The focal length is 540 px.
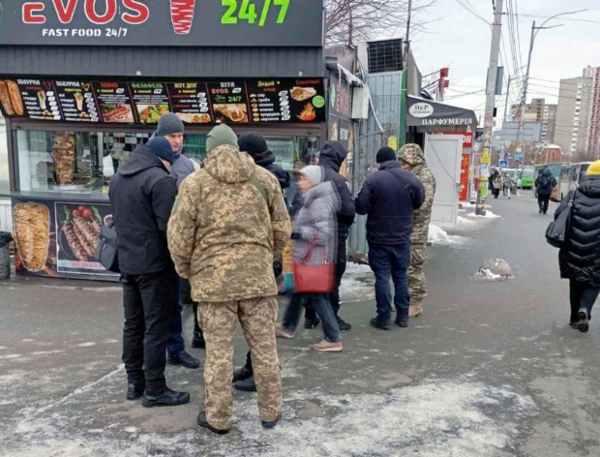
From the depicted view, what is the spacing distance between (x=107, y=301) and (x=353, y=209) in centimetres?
331

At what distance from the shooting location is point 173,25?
6906mm

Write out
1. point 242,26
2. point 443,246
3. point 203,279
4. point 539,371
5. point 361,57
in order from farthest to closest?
point 443,246
point 361,57
point 242,26
point 539,371
point 203,279

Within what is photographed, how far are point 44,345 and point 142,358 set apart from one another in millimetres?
1711

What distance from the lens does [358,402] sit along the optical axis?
3.91m

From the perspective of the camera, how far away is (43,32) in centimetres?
712

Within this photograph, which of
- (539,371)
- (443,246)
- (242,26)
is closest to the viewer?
(539,371)

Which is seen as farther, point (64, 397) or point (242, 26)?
point (242, 26)

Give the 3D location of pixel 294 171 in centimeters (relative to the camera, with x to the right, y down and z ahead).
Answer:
(-7, -78, 740)

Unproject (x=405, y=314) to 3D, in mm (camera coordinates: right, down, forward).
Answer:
(1145, 926, 5809)

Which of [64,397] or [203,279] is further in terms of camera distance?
[64,397]

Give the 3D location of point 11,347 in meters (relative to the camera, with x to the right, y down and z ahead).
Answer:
(-2.67, 1.10, 4.97)

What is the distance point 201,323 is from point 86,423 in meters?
1.06

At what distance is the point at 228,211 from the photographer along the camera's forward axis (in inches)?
126

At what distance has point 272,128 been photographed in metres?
7.26

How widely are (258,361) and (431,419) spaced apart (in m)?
1.27

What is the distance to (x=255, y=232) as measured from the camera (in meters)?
3.29

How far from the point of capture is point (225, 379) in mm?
3314

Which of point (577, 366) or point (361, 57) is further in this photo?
point (361, 57)

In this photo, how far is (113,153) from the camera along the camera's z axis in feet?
26.9

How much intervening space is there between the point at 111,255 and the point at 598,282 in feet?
15.7

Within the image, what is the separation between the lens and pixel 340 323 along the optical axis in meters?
5.72

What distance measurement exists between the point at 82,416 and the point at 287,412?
1389 millimetres
